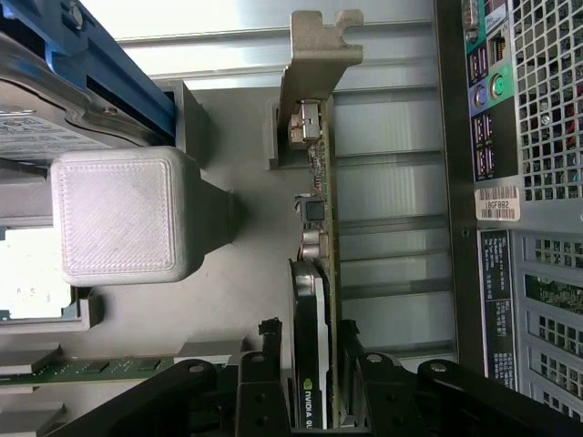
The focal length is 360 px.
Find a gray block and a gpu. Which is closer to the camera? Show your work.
Gray block: pixel (114, 214), depth ~ 7.3 cm
Gpu: pixel (319, 274), depth ~ 14.4 cm
Comparison: 7.3 < 14.4
Closer: gray block
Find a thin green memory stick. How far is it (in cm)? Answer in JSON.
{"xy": [92, 369], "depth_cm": 19.5}
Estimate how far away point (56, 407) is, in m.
0.210
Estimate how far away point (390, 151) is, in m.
0.219
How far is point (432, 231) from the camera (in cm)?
22.1
